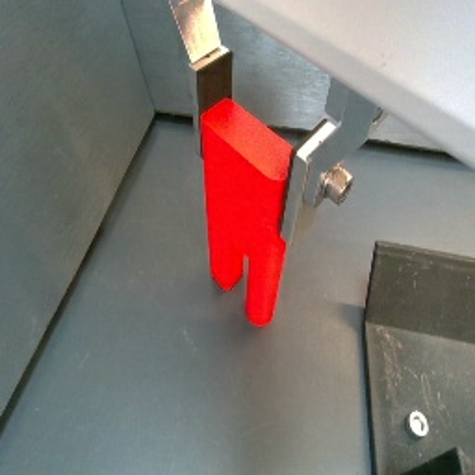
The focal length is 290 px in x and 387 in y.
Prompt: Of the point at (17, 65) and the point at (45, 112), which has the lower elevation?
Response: It's the point at (45, 112).

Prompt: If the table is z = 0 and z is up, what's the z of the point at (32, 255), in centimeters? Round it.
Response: Its height is 3 cm.

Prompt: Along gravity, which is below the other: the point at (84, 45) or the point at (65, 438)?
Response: It's the point at (65, 438).

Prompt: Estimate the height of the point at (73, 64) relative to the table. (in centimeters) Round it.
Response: It's 6 cm up.

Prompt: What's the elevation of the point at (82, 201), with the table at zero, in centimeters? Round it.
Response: Its height is 2 cm.

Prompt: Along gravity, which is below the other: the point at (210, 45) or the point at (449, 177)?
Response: The point at (449, 177) is lower.

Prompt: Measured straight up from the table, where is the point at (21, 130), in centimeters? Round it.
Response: Its height is 6 cm.

